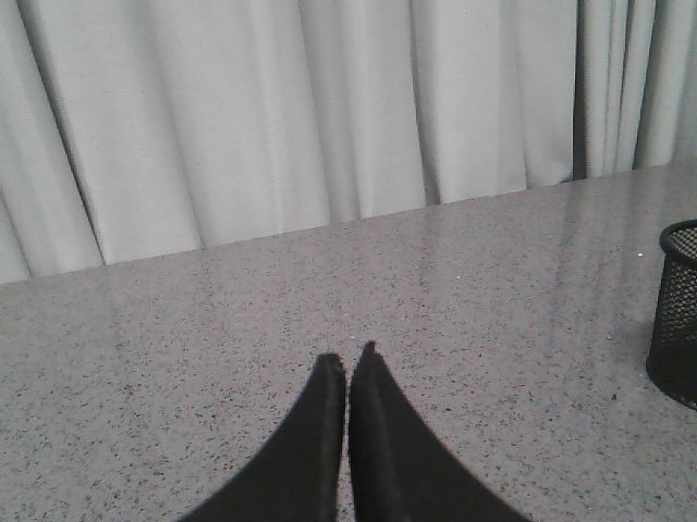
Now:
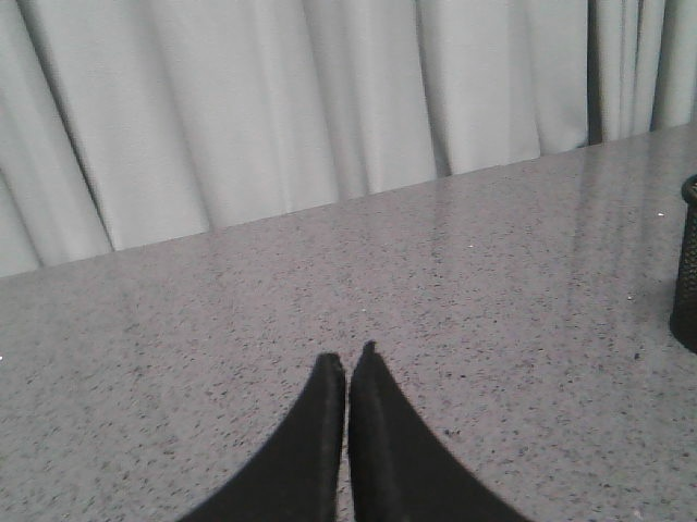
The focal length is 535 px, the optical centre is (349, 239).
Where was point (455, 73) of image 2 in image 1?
[449, 106]
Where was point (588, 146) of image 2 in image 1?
[572, 181]
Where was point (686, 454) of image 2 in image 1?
[659, 496]
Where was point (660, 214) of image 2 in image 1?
[640, 255]
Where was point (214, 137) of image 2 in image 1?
[211, 157]
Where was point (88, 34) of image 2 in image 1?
[95, 52]
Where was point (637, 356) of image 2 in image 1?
[614, 397]
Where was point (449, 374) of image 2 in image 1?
[434, 407]
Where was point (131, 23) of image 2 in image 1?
[137, 44]
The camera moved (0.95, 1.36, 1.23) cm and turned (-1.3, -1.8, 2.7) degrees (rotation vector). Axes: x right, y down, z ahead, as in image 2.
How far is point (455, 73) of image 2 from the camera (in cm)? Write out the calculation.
In image 1: (449, 106)
Lens distortion: small
Without the rotation = (449, 106) rotated by (1.3, 1.8, -2.7) degrees = (460, 87)
Disparity in y = 87 - 73 = 14 px
Pixels from centre = 87 - 239 = -152 px
Depth = (focal length × move down - pixels from centre × move ahead) / disparity = (535 × 1.36 - (-152) × 1.23) / 14 = (727.6 - (-186.96)) / 14 = 914.56 / 14 = 65.3 cm
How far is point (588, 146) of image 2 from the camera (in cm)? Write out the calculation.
In image 1: (572, 181)
Lens distortion: small
Without the rotation = (572, 181) rotated by (1.3, 1.8, -2.7) degrees = (589, 157)
Disparity in y = 157 - 146 = 11 px
Pixels from centre = 157 - 239 = -82 px
Depth = (focal length × move down - pixels from centre × move ahead) / disparity = (535 × 1.36 - (-82) × 1.23) / 11 = (727.6 - (-100.86)) / 11 = 828.46 / 11 = 75.3 cm
